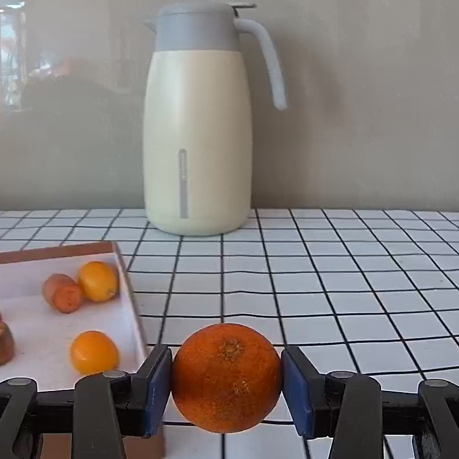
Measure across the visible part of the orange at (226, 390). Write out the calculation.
Physical size: about 3.7 cm
Edges: (225, 434), (228, 323)
Apparent size = sqrt((228 - 225)^2 + (434 - 323)^2) = 111 px
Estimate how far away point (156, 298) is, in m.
0.380
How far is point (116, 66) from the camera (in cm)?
56.5
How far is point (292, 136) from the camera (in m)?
0.604
